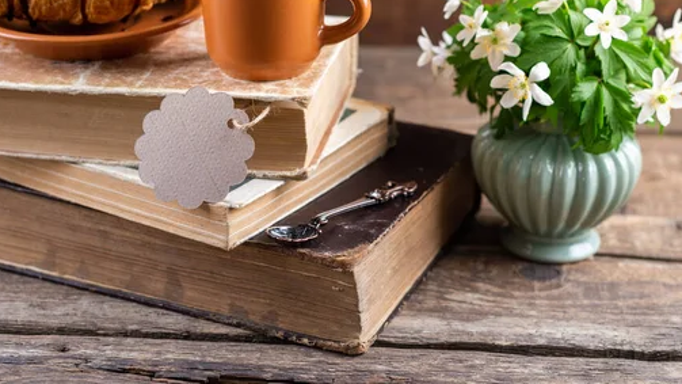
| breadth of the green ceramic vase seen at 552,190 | 80mm |
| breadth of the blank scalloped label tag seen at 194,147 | 57mm |
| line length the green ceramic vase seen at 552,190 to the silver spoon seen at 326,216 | 123mm |
